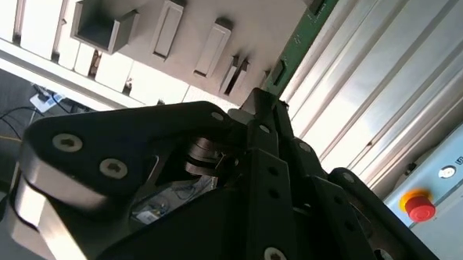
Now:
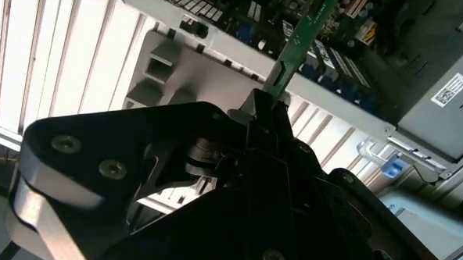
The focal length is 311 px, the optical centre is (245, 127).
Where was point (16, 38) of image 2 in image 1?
out of view
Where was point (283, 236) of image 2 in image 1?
on the gripper
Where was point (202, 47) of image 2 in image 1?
out of view
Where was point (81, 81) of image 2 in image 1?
out of view
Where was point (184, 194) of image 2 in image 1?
hidden
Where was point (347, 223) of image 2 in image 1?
on the gripper
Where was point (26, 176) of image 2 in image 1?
on the gripper
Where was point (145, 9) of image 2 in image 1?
out of view
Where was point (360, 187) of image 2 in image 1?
on the gripper
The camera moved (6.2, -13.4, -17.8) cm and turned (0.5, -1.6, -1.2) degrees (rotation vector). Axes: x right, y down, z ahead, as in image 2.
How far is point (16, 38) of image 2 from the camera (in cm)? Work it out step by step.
Match in image 1: out of view, so can't triangulate
Depth ≈ 40.7 cm
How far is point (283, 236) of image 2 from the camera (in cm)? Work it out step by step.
Match in image 1: it moves with the camera, so can't triangulate
Depth ≈ 7.3 cm
